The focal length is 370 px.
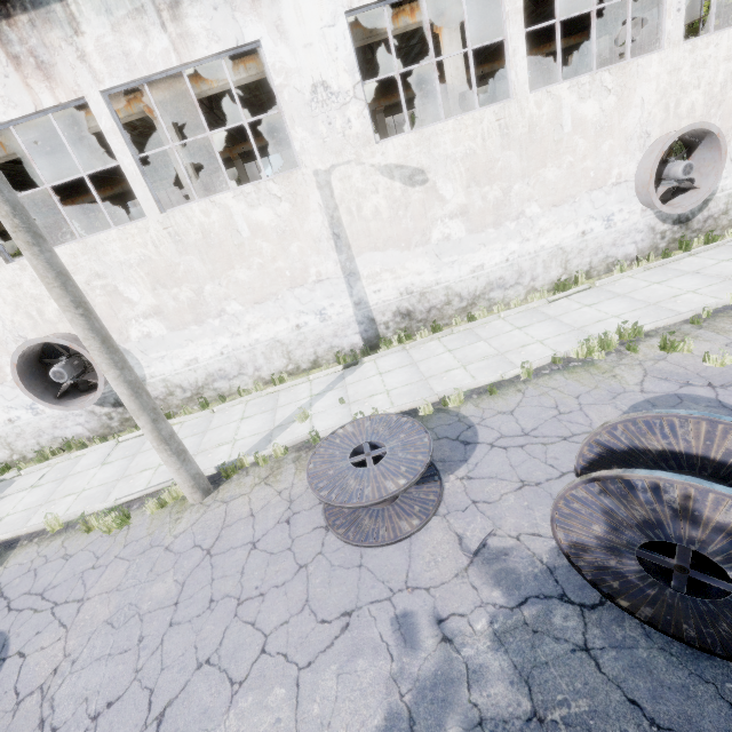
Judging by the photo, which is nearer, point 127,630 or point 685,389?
point 127,630

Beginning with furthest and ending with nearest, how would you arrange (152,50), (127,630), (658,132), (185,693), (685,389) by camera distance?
1. (658,132)
2. (152,50)
3. (685,389)
4. (127,630)
5. (185,693)

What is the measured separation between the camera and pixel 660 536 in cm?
308

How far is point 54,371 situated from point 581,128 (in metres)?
15.6

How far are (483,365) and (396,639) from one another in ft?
20.3

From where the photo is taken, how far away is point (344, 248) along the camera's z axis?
1021 cm

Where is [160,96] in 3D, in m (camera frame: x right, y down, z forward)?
(-5.93, -7.78, 10.58)

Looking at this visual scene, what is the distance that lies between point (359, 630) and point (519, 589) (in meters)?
1.98

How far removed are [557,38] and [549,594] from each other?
12.0m

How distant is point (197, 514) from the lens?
281 inches

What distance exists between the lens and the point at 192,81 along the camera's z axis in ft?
34.6

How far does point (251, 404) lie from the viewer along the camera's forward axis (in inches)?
421

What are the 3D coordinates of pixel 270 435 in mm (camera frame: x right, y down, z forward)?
(-2324, 1684, 8906)

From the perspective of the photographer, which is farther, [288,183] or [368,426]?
[288,183]

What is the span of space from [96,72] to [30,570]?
1043cm

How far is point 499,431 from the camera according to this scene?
266 inches

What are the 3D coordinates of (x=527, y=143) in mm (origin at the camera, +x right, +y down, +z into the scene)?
(4311, -5926, 9750)

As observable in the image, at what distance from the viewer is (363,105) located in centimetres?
891

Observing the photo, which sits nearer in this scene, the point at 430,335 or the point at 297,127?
the point at 297,127

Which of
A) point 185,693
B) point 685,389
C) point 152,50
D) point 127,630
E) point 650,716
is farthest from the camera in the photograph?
point 152,50

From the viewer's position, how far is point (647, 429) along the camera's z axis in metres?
3.54

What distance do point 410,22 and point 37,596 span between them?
642 inches

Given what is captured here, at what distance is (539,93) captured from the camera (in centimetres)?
931
